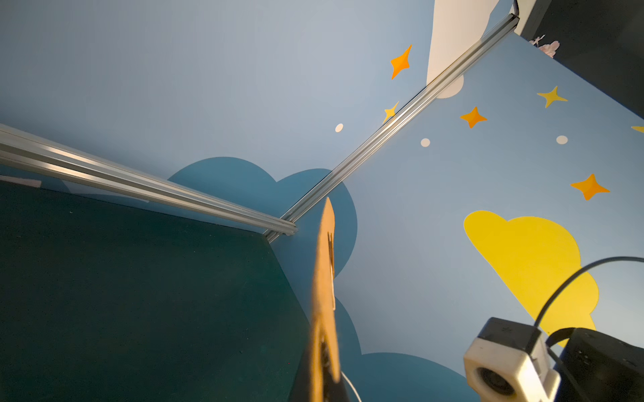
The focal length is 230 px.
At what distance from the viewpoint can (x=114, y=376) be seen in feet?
0.854

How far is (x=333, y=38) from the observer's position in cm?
39.5

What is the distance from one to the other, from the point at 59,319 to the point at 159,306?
4.28 inches

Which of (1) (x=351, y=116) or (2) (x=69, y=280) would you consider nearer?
(2) (x=69, y=280)

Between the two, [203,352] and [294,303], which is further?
[294,303]

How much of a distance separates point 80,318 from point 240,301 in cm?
26.4

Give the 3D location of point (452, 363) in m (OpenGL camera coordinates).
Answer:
(0.339, -0.338, -0.561)

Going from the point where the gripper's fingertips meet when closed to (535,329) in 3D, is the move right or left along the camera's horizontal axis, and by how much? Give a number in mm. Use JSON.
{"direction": "right", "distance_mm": 142}

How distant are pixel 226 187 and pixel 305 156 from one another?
0.702 ft

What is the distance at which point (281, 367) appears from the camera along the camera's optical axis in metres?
0.479

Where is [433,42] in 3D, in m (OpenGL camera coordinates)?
(0.276, 0.391, -0.533)

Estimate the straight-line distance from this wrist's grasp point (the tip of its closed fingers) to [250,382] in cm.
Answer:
39.4

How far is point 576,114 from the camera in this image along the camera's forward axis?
0.541m

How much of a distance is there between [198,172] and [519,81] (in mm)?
827

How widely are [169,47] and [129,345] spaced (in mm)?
363

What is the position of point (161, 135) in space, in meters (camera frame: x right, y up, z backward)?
(-0.256, 0.127, -0.368)

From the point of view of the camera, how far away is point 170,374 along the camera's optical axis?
308 mm

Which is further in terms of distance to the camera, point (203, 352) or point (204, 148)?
point (204, 148)

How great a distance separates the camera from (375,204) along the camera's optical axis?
2.257 feet

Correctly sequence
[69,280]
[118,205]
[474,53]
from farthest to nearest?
[474,53]
[118,205]
[69,280]

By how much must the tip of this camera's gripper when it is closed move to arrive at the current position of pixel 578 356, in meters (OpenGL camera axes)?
(0.206, -0.051, -0.081)

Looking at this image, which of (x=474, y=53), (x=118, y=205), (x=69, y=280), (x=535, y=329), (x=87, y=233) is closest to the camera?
(x=535, y=329)

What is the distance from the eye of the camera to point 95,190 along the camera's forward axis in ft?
1.184

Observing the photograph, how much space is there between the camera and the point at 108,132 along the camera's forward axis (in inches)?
12.85

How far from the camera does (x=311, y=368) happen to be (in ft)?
0.253

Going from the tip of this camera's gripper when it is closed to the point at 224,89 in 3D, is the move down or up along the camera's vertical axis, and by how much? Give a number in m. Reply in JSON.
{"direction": "up", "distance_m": 0.246}

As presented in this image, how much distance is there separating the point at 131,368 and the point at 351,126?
2.009 ft
